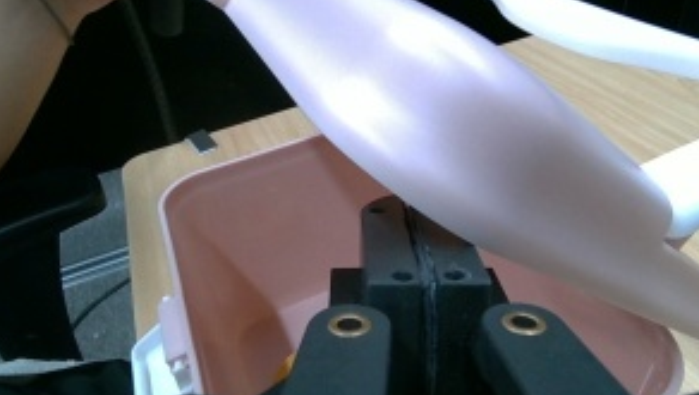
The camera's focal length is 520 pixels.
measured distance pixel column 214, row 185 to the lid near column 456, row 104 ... 24 centimeters
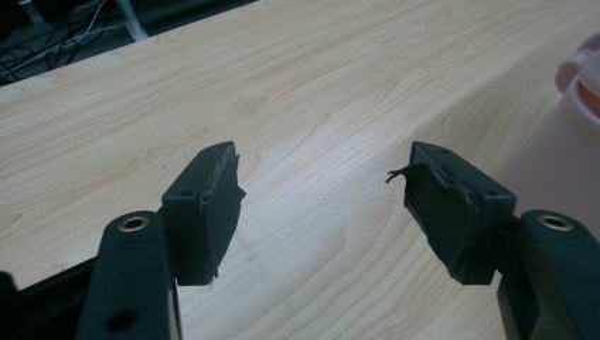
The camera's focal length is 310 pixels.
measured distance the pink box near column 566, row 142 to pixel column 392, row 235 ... 12 centimeters
